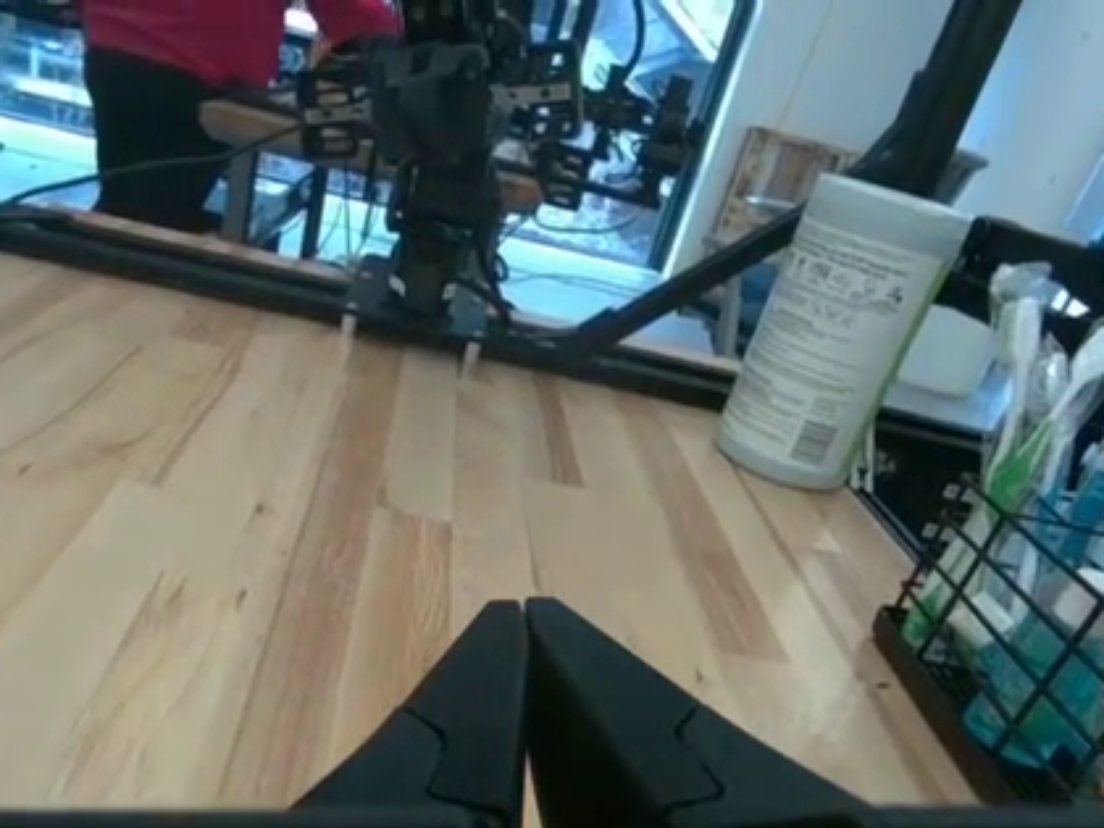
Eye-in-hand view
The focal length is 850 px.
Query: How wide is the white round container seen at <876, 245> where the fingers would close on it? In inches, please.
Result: Roughly 3.8 inches.
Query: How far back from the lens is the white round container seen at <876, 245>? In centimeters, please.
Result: Looks like 56.4 centimeters.
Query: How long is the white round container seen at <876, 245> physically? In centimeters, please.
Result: About 21.2 centimeters, I think.
